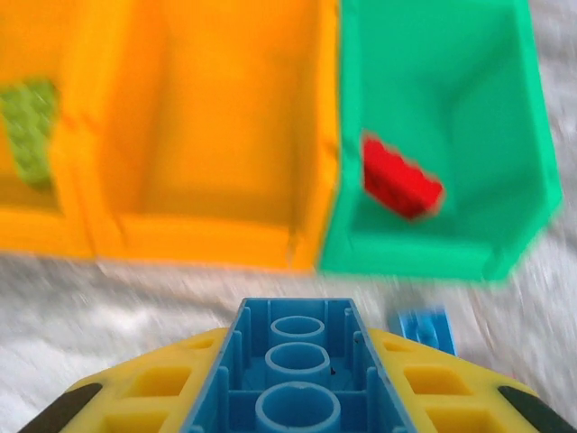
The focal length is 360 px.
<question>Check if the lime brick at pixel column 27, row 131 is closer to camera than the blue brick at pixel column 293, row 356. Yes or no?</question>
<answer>no</answer>
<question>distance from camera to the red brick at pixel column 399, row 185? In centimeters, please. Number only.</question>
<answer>22.2</answer>
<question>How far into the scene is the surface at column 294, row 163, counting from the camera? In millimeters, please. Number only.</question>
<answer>245</answer>
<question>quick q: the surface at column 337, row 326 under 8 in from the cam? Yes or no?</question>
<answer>yes</answer>
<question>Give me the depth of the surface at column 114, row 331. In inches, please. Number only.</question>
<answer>8.3</answer>
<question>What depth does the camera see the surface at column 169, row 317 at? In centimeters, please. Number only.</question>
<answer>21.8</answer>
